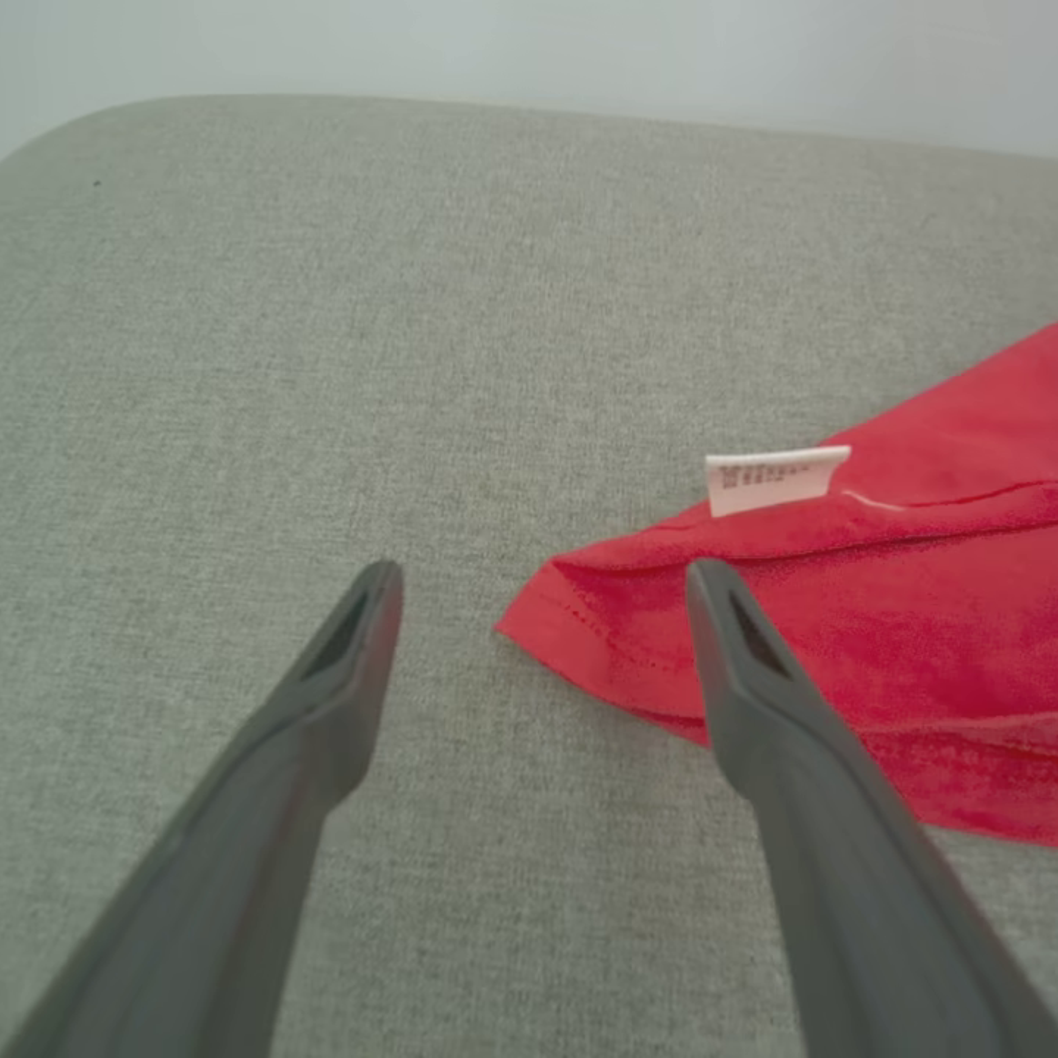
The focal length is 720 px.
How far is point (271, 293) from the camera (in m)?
0.230
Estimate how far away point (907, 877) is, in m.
0.060
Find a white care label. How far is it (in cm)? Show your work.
Location: (763, 479)
Opposite edges: (709, 486), (830, 477)
Size in the image = √((830 - 709)² + (486 - 477)²) = 121 px
True size ≈ 2.7 cm
Depth = focal length · true size / size in the image = 720 · 2.7 / 121 = 16.1 cm
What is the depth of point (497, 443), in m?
0.190
